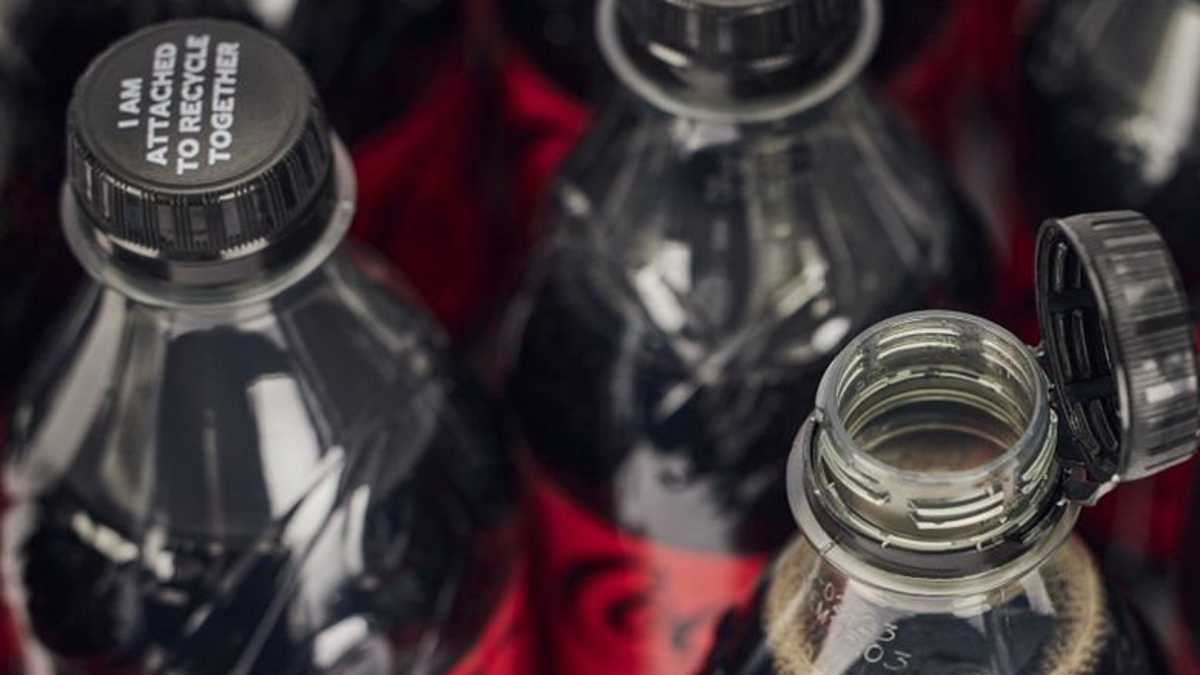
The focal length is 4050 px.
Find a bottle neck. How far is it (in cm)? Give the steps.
Location: (934, 458)
Endpoints: (926, 591), (941, 313)
Apparent size = sqrt((941 - 926)**2 + (591 - 313)**2) = 278 px
Real size ~ 3.2 cm
Depth = focal length * real size / apparent size = 4050 * 3.2 / 278 = 46.6 cm
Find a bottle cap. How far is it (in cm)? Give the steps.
Location: (1117, 350)
Endpoints: (1099, 213), (1136, 476)
Apparent size = sqrt((1136 - 1099)**2 + (476 - 213)**2) = 266 px
Real size ~ 3.0 cm
Depth = focal length * real size / apparent size = 4050 * 3.0 / 266 = 45.7 cm
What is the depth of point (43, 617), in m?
0.53
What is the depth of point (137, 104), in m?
0.50
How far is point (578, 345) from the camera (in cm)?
54.8
